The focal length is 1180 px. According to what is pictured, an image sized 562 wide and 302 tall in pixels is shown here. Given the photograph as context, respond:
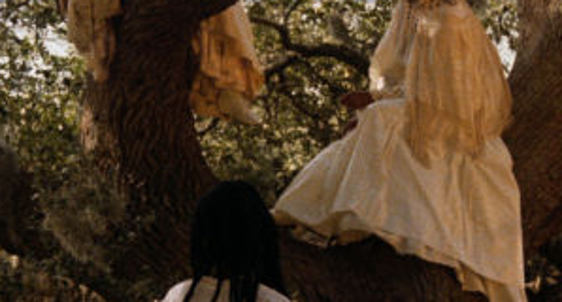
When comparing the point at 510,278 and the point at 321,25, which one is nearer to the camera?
the point at 510,278

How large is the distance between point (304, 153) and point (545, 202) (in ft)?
6.83

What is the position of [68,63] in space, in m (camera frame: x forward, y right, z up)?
(6.13, -1.11, 0.46)

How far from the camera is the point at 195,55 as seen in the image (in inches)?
170

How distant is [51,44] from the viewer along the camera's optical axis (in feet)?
21.9

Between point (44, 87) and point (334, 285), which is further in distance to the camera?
point (44, 87)

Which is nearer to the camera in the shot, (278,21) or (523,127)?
(523,127)

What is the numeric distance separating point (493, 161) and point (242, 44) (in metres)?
1.03

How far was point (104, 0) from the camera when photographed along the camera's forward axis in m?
4.05

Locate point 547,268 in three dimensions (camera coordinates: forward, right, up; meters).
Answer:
(6.54, 1.47, -0.65)

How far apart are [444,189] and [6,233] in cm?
160

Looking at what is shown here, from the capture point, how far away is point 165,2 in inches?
155

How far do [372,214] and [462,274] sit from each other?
40 cm

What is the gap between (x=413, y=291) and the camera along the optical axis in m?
3.95

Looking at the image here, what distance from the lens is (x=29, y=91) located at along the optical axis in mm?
5919

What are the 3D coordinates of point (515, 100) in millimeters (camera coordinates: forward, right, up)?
(4408, 877, 187)

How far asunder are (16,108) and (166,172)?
75.9 inches

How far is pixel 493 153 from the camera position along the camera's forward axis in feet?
13.3

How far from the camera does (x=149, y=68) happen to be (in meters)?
4.07

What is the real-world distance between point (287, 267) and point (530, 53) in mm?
1276

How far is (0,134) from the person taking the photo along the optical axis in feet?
15.2
